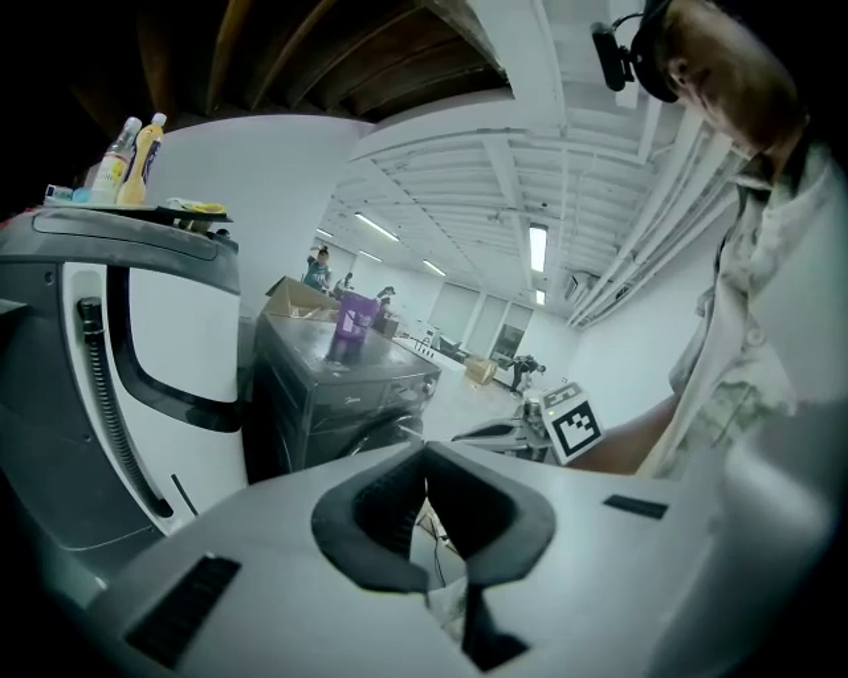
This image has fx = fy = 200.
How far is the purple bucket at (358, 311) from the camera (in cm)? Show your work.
Real size ≈ 14.2 cm
Edge pixels: (339, 312), (372, 323)
Size in the image = √((372 − 339)² + (323 − 312)²) = 35 px
Distance from the camera = focal length × real size / size in the image = 200 × 14.2 / 35 = 81.1 cm
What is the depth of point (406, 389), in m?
0.670
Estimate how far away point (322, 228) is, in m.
4.855
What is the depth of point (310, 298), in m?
1.304
